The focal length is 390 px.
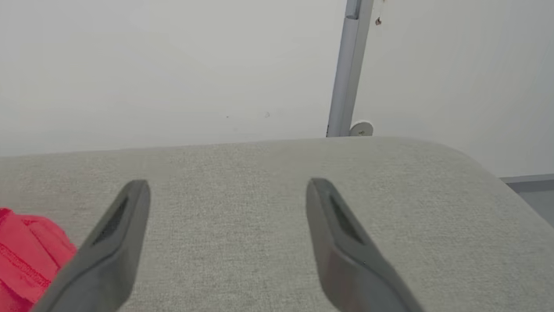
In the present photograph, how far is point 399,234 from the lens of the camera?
0.34 metres

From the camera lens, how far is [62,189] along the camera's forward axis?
1.121 ft

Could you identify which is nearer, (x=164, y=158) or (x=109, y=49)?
(x=164, y=158)

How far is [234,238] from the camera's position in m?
0.31

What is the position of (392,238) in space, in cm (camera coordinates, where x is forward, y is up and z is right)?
(33.3, -6.8, 9.3)

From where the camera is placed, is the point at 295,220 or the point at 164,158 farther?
the point at 164,158

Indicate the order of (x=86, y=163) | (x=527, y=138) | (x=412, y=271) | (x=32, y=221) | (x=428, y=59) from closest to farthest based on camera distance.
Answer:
(x=32, y=221)
(x=412, y=271)
(x=86, y=163)
(x=428, y=59)
(x=527, y=138)

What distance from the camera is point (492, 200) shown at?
40.6 centimetres

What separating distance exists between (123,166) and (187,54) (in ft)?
0.74

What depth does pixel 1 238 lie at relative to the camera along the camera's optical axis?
24.2 cm

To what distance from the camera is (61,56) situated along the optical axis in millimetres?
501

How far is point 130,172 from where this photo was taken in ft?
1.25

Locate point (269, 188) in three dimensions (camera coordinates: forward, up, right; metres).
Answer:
(0.374, -0.031, -0.008)

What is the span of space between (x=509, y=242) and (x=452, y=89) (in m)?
0.47

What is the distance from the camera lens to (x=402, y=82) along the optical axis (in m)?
0.72

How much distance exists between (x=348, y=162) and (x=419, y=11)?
361mm

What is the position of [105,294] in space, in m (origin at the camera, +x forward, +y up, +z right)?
(0.074, -0.028, -0.035)

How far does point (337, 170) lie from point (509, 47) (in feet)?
1.68

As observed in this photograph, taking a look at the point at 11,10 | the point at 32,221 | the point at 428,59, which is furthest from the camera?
the point at 428,59

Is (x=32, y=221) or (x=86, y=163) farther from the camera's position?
(x=86, y=163)

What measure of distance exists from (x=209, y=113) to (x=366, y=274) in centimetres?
54.6

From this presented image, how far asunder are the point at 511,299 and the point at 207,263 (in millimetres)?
220

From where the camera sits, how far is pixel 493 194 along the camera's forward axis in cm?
41.7
